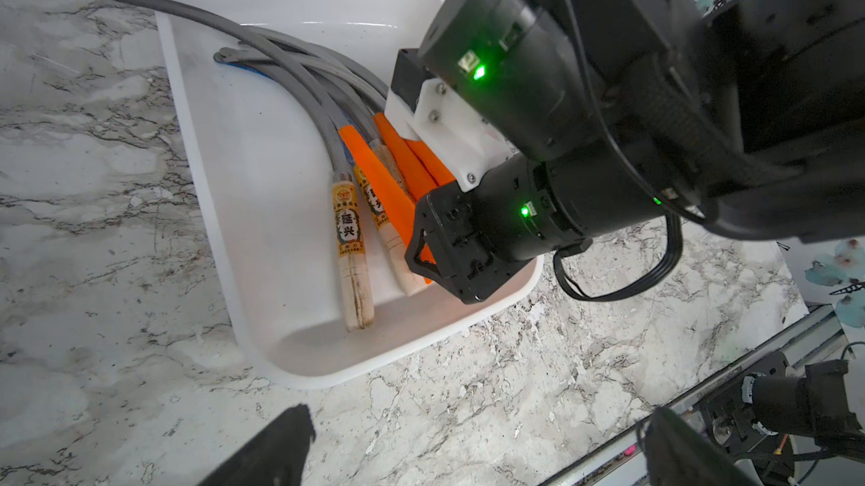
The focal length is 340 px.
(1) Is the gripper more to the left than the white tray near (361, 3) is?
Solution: No
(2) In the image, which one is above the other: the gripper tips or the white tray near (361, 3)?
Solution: The white tray near (361, 3) appears above the gripper tips in the image.
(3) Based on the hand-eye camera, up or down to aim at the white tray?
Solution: Up, as the camera sees it.
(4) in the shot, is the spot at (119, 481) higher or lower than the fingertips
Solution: The spot at (119, 481) is lower in the shot.
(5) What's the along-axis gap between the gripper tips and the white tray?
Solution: 15 inches ahead.
